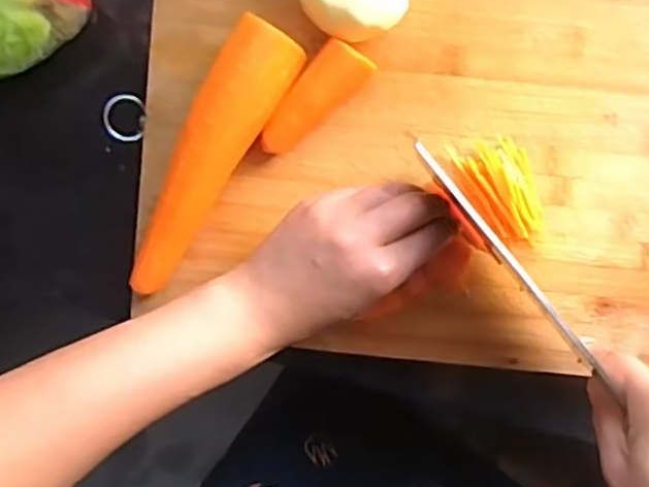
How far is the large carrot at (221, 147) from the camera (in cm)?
41.9
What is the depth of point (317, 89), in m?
0.411
